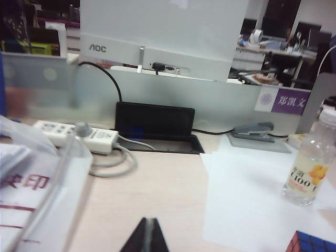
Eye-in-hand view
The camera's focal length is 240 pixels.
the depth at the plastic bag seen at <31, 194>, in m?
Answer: Approx. 0.378 metres
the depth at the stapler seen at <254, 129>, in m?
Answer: Approx. 0.752 metres
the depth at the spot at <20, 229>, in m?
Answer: Approx. 0.322 metres
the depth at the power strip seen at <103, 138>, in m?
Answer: Approx. 0.549 metres
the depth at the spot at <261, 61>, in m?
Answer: Approx. 4.379 metres
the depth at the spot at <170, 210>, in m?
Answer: Approx. 0.438 metres
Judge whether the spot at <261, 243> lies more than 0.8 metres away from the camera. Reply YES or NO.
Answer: NO
